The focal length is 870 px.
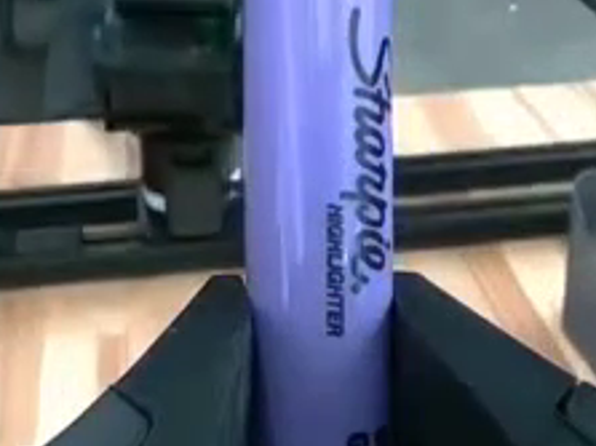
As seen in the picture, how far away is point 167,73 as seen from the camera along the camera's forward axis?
415 millimetres

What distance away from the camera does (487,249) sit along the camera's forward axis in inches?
20.65

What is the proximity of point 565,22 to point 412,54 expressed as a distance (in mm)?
572

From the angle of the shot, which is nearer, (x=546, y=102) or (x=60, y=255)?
(x=60, y=255)

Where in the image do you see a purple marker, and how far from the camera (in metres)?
(316, 206), 0.093 metres

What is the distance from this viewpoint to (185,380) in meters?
0.076

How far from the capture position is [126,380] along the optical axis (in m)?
0.077

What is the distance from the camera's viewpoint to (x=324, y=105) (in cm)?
9.3

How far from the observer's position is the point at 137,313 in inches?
18.65

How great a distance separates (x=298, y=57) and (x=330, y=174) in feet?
0.043

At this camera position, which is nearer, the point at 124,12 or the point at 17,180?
the point at 124,12

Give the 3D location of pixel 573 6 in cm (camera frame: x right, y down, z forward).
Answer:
(93.7, -74.3, 299.0)

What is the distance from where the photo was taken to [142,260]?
493 millimetres

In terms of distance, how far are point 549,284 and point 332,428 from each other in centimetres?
42.9

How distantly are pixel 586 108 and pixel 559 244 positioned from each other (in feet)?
0.578

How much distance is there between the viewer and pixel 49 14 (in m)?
2.689

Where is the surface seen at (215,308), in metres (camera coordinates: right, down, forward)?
(-0.009, 0.009, 0.094)

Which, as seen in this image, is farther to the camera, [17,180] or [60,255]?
[17,180]
